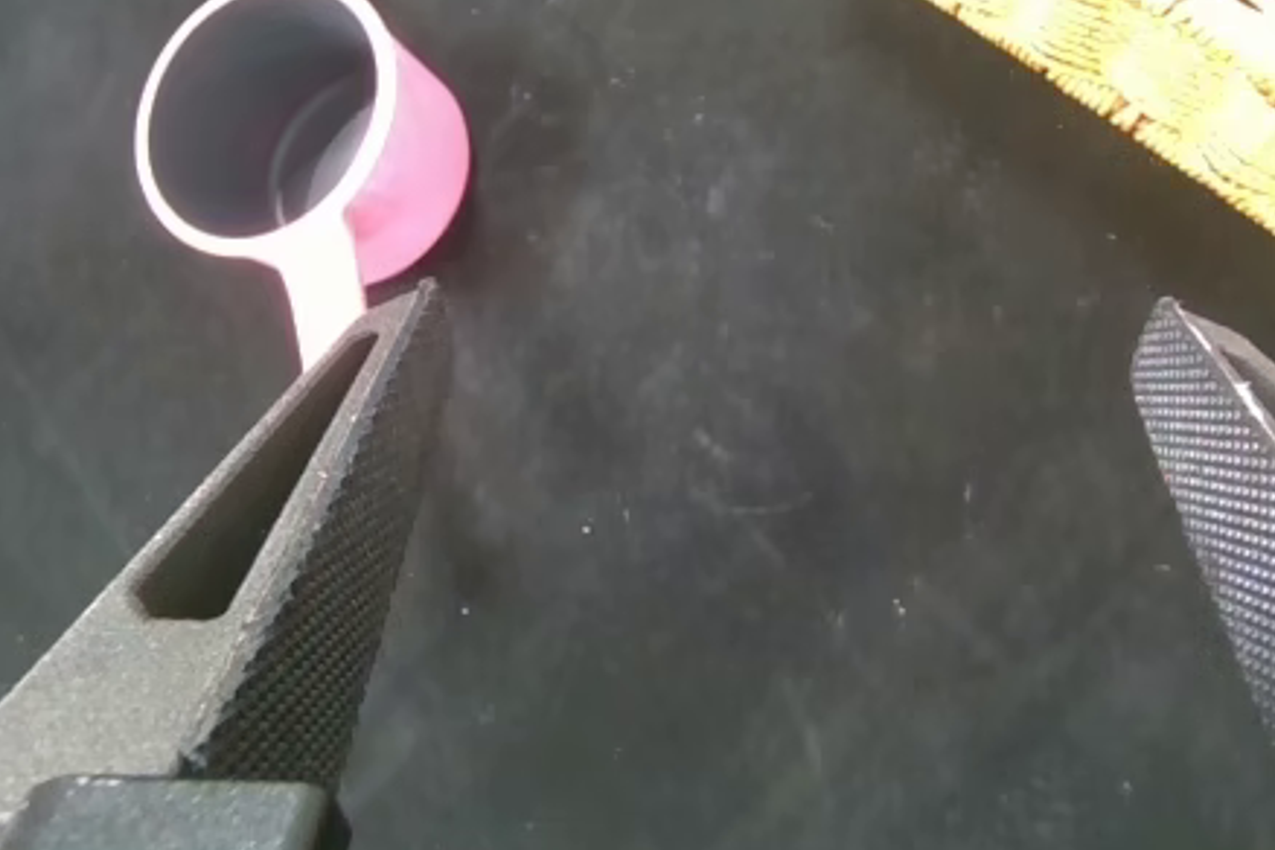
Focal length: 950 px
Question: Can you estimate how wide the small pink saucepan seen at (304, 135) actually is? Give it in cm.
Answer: approx. 9.7 cm

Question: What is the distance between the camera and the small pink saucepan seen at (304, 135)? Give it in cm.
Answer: approx. 33.8 cm

